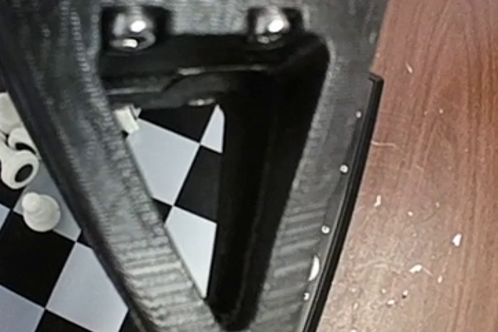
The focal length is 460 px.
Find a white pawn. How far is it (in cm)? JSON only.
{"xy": [43, 214], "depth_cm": 18.7}
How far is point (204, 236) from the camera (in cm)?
19.5
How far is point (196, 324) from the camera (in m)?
0.067
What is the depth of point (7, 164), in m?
0.180
